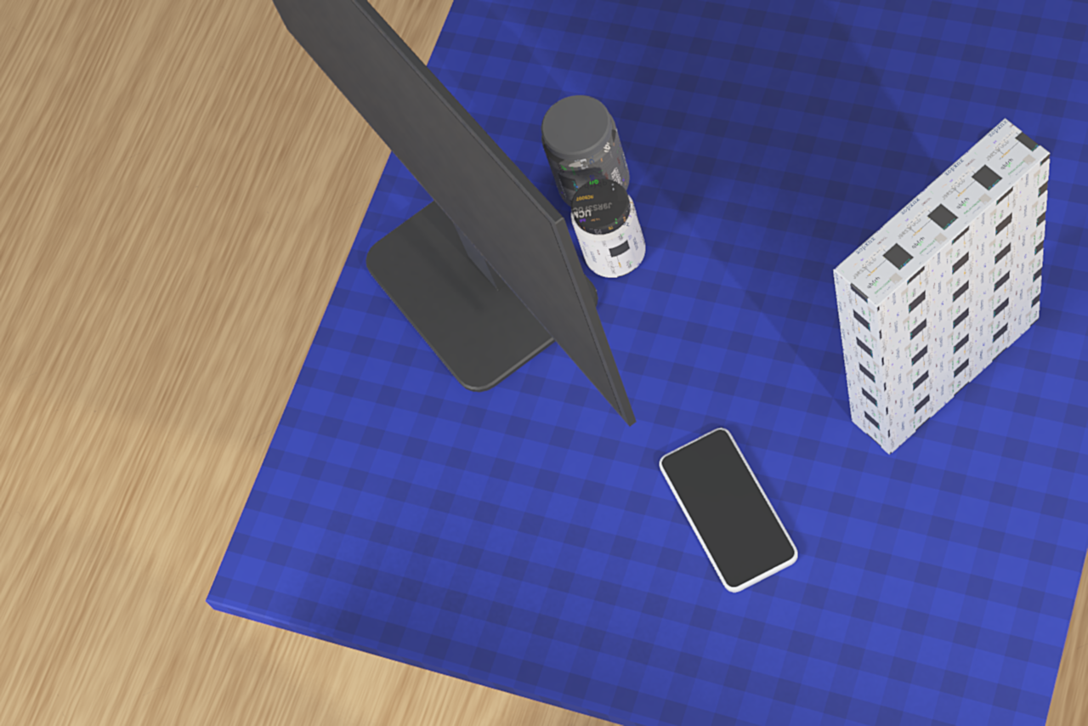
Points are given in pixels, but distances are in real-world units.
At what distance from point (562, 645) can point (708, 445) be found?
0.240m

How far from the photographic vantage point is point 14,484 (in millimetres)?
2913

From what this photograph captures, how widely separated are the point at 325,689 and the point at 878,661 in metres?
1.067

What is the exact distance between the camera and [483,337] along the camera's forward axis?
202.8cm

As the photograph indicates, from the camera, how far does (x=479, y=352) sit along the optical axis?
6.631ft

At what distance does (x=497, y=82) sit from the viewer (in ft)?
7.138

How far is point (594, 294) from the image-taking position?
6.645ft

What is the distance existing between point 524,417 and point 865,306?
0.455m

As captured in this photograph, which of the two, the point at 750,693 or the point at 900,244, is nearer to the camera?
the point at 900,244

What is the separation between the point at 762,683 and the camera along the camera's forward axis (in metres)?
1.826

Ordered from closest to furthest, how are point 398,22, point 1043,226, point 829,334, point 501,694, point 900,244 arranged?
point 900,244 < point 1043,226 < point 829,334 < point 501,694 < point 398,22

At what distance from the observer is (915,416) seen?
1878mm

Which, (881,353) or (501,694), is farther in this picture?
(501,694)

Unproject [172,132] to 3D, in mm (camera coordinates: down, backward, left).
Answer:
(-364, -3141, 587)

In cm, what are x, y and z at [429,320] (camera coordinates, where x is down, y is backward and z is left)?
(-4.3, -204.8, 11.8)

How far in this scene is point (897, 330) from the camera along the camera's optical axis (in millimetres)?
1695

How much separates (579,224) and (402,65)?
40.3 centimetres
